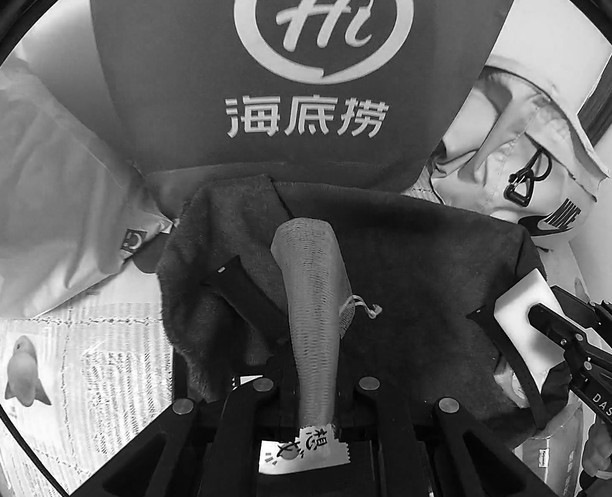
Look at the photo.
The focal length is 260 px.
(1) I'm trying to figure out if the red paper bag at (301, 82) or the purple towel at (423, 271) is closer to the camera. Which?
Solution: red paper bag
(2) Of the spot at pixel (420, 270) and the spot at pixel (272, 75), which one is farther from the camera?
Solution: spot at pixel (420, 270)
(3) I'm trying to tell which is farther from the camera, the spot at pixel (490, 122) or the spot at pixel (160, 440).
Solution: spot at pixel (490, 122)
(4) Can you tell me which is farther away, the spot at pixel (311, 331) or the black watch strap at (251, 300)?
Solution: black watch strap at (251, 300)
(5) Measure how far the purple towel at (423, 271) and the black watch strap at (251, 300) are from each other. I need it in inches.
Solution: 5.4
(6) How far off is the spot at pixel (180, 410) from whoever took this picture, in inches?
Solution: 2.3
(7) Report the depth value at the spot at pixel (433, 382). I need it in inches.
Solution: 5.9
